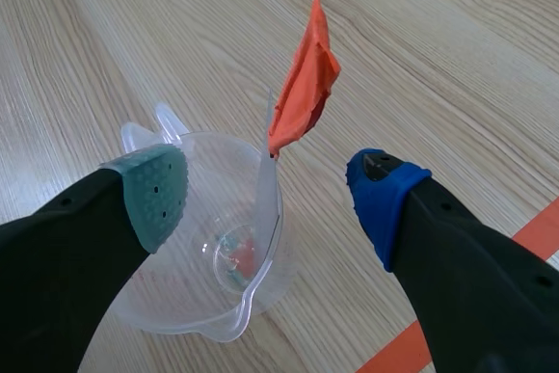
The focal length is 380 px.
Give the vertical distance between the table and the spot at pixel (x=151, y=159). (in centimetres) It's 15.1 cm up.
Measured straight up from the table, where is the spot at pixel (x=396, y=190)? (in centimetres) Its height is 14.1 cm.
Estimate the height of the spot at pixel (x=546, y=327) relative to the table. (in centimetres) It's 17.3 cm up.
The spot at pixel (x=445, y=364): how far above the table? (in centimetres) It's 14.0 cm up.
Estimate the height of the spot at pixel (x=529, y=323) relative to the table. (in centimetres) Its height is 17.0 cm.
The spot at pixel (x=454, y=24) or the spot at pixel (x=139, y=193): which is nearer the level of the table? The spot at pixel (x=454, y=24) is lower.
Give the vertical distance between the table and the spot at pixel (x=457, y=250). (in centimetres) It's 15.6 cm up.
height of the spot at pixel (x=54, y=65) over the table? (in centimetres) Its height is 0.0 cm.
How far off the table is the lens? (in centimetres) It's 24.5 cm up.
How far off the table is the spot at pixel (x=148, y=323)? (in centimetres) It's 8.7 cm up.
